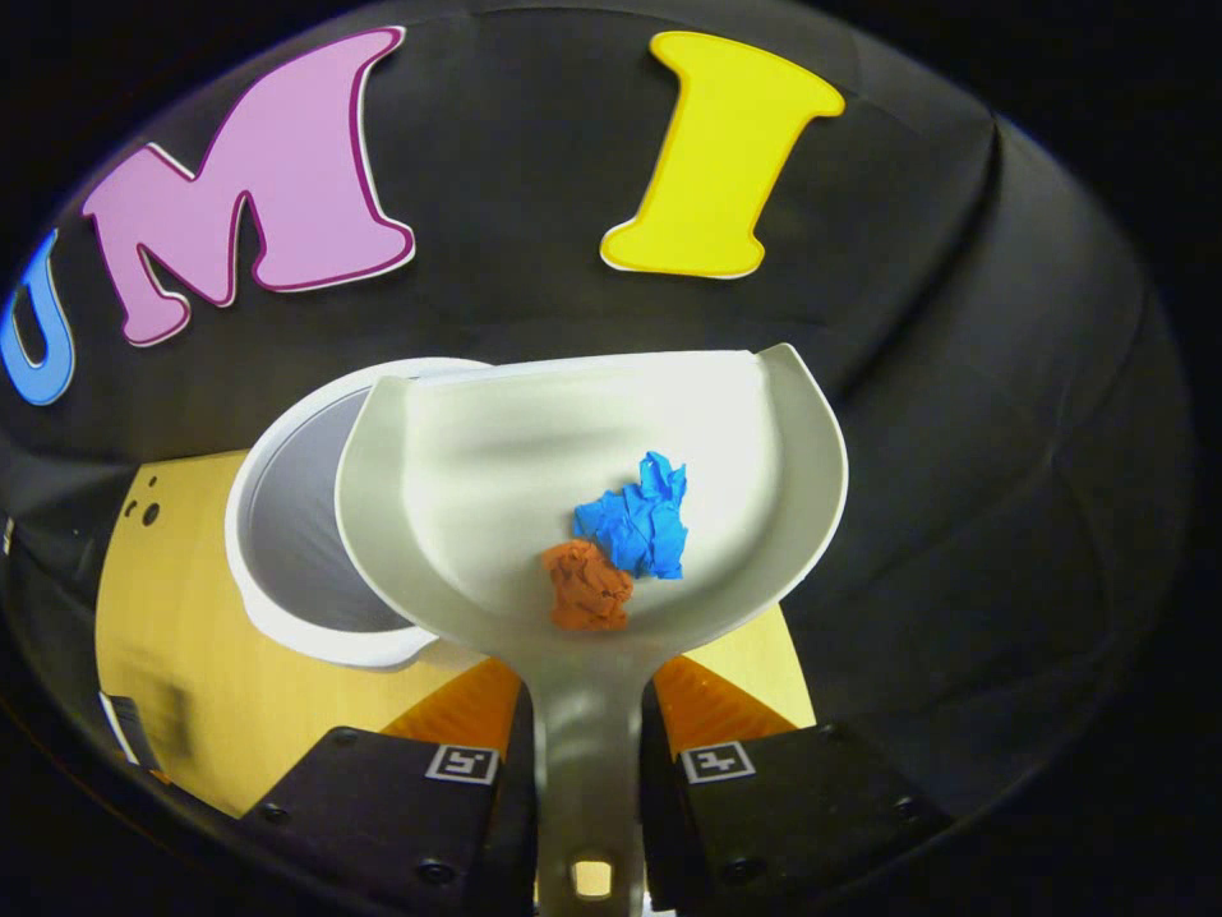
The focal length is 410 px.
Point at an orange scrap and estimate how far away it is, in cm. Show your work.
Location: (590, 583)
Endpoints: (553, 584), (632, 584)
Span in the image = 632 - 553 = 79 px
Actual span: about 2.9 cm
Distance = focal length * actual span / span in the image = 410 * 2.9 / 79 = 15.1 cm
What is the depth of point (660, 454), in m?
0.17
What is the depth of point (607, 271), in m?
0.33
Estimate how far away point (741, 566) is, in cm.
14.4
